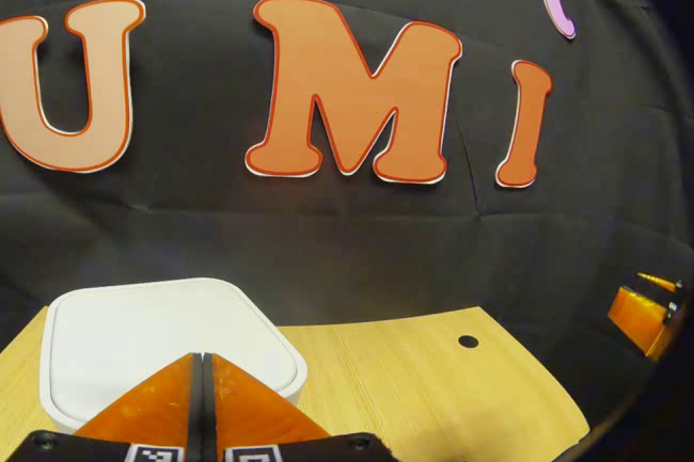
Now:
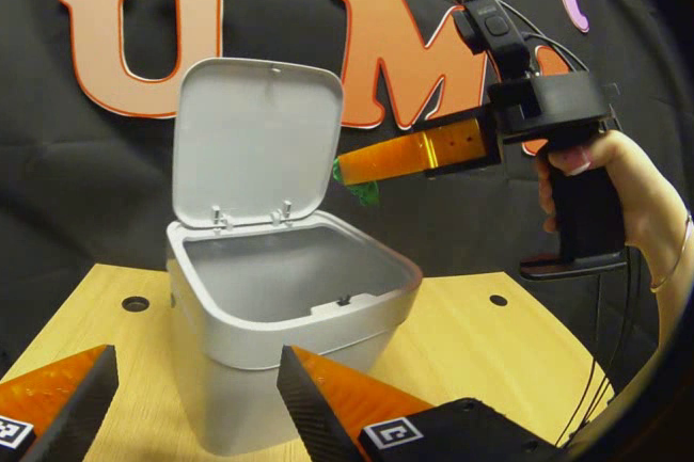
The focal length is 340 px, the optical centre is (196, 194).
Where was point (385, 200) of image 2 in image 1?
[335, 248]
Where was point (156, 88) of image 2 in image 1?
[73, 141]
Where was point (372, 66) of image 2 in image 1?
[305, 105]
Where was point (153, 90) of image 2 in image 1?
[70, 143]
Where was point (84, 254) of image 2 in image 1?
[31, 298]
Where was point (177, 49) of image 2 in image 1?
[89, 99]
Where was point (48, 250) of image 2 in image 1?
out of view
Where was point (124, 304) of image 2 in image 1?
hidden
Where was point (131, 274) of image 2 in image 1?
hidden
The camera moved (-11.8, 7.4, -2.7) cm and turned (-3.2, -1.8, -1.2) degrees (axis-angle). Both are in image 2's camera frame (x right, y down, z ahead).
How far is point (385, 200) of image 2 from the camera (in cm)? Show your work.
In image 1: (335, 248)
Lens distortion: too large to triangulate
Depth by eye ≈ 61.5 cm
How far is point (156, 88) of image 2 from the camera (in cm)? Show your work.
In image 1: (73, 141)
Lens distortion: too large to triangulate
Depth by eye ≈ 56.1 cm
